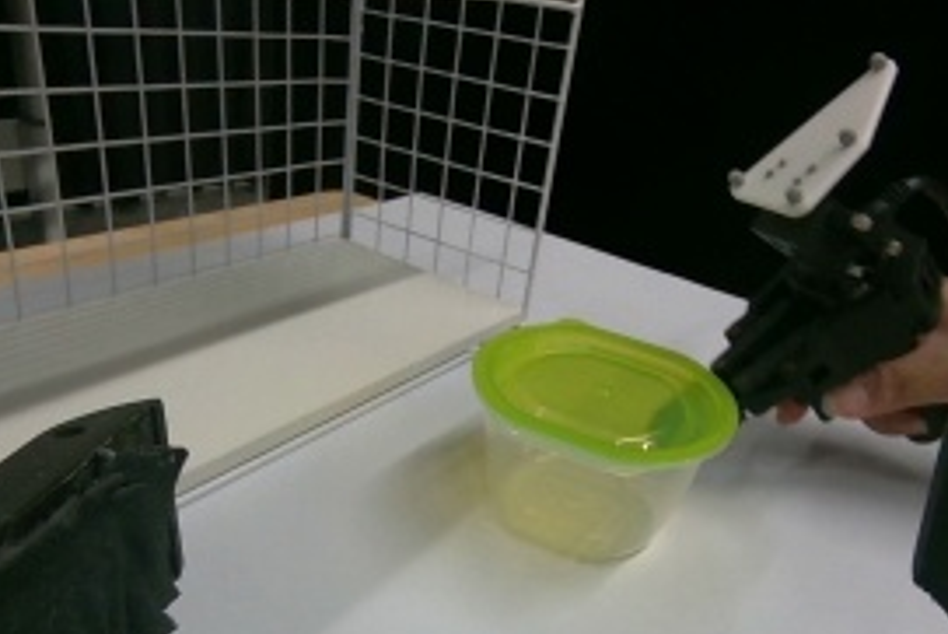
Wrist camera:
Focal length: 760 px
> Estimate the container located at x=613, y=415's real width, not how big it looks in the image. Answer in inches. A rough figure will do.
3 inches
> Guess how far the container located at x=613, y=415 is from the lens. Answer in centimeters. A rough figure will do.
33 centimeters
